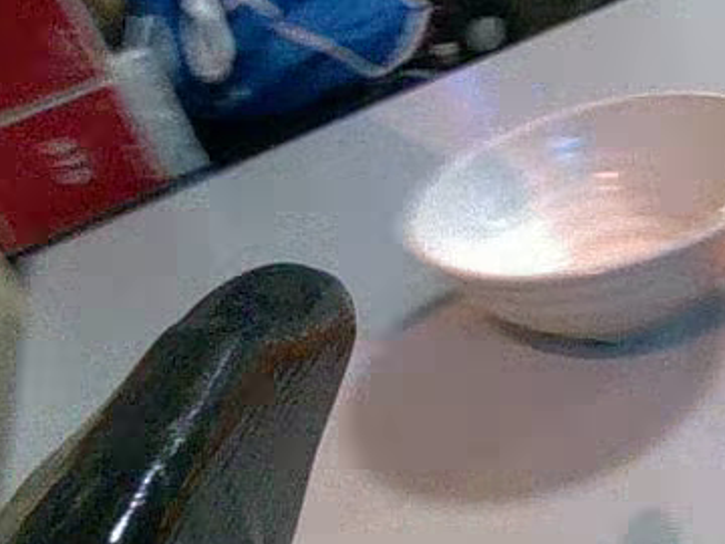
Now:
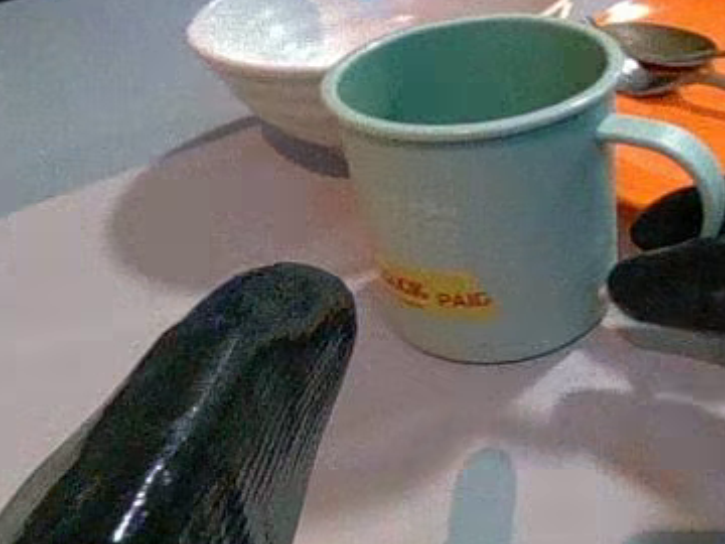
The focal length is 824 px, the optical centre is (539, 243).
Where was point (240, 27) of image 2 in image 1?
[451, 211]
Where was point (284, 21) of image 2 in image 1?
[490, 193]
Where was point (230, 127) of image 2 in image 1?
[447, 297]
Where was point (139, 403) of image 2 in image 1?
on the gripper
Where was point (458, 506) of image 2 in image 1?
out of view
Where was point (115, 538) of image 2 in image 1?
on the gripper
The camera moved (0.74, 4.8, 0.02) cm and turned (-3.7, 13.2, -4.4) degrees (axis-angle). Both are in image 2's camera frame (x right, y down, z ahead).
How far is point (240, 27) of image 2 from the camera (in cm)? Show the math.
Same point in image 1: (451, 211)
Lens distortion: small
Corrected for the turn = (451, 211) rotated by (3.7, -13.2, 4.4) degrees = (255, 140)
Shift in y = 140 - 27 = 113 px
Pixels from centre = 140 - 243 = -103 px
Depth = (focal length * move down - pixels from centre * move ahead) / shift = (824 * 4.8 - (-103) * 0.02) / 113 = (3955.2 - (-2.06)) / 113 = 3957.26 / 113 = 35.0 cm
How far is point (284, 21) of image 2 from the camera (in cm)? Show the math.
Same point in image 1: (490, 193)
Lens distortion: small
Corrected for the turn = (490, 193) rotated by (3.7, -13.2, 4.4) degrees = (299, 125)
Shift in y = 125 - 21 = 104 px
Pixels from centre = 125 - 243 = -118 px
Depth = (focal length * move down - pixels from centre * move ahead) / shift = (824 * 4.8 - (-118) * 0.02) / 104 = (3955.2 - (-2.36)) / 104 = 3957.56 / 104 = 38.1 cm
